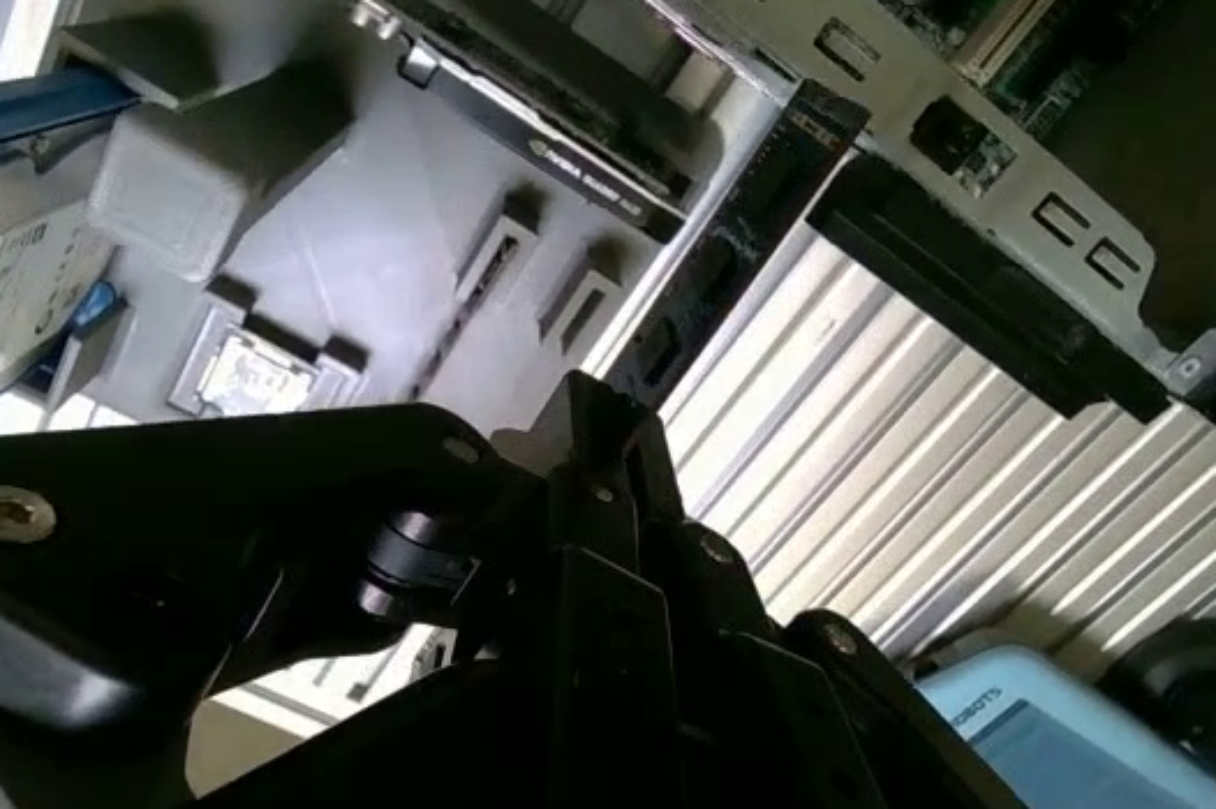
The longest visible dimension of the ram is 54 millimeters.
